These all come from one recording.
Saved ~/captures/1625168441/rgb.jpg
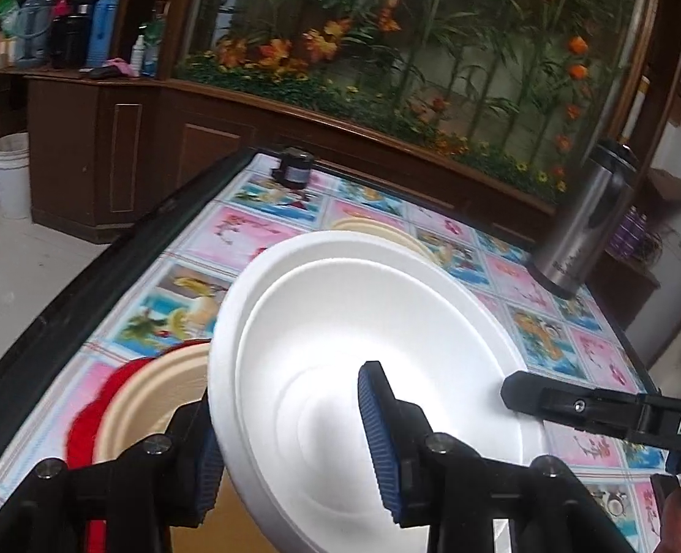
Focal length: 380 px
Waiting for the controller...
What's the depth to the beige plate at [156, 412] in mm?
162 mm
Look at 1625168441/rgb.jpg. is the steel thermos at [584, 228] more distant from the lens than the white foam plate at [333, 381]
Yes
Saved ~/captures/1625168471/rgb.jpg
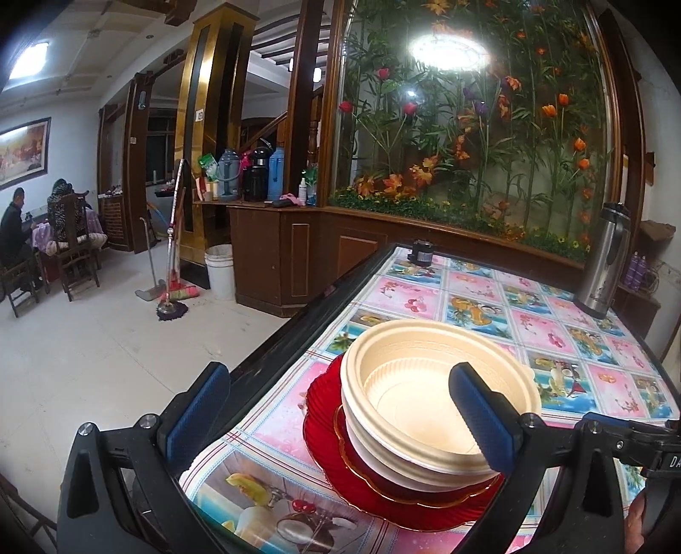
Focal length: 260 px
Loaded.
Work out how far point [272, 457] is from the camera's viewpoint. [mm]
179 mm
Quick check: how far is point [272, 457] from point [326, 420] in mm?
58 mm
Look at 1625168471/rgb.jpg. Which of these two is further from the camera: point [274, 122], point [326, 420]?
Point [274, 122]
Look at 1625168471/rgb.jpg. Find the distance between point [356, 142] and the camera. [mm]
1386 mm
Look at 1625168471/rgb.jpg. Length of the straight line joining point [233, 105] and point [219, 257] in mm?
1298 mm
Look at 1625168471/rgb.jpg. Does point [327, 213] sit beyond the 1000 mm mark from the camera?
Yes
